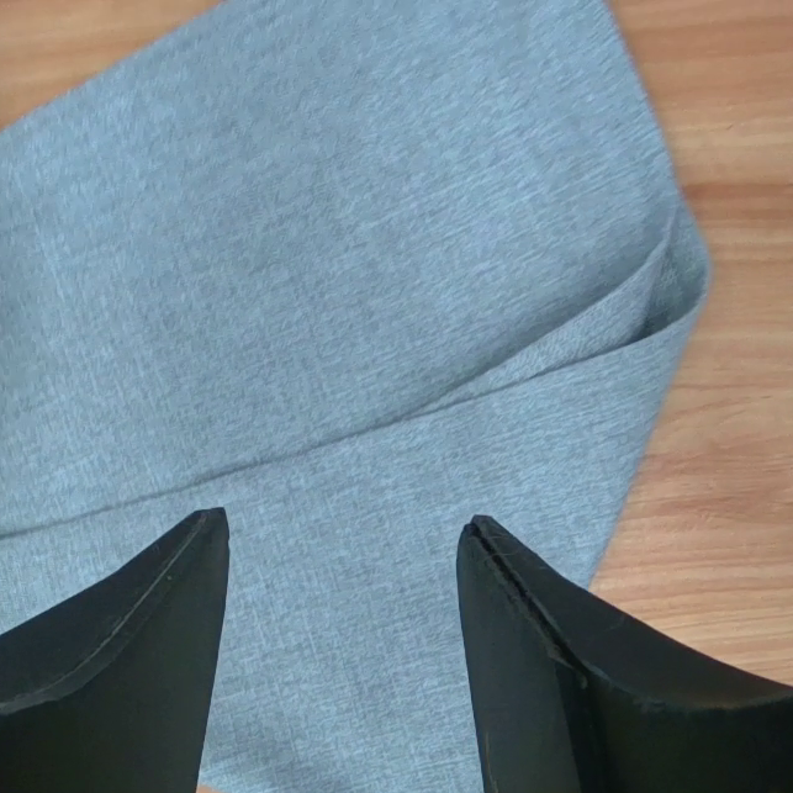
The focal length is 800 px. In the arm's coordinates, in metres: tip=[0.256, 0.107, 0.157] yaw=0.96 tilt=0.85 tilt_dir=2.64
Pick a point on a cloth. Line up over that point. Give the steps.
Cloth: at (287, 291)
Going straight down, the gripper lands at: (391, 472)
Gap right in the image ~ -0.037 m
Gap up in the image ~ 0.067 m
Image right, in the arm's axes = (cos(yaw), sin(yaw)) = (cos(0.96), sin(0.96)) = (0.574, 0.819)
Image up, in the arm's axes = (-sin(yaw), cos(yaw)) = (-0.819, 0.574)
Move = gap right * image right + gap up * image up = -0.037 * (0.574, 0.819) + 0.067 * (-0.819, 0.574) = (-0.076, 0.008) m
Goal = tip + move = (0.256, 0.107) + (-0.076, 0.008) = (0.180, 0.115) m
Distance to move = sqrt((-0.076)**2 + 0.008**2) = 0.076 m
Lined up to begin with (within 0.02 m)? 0.076 >= 0.02, so no
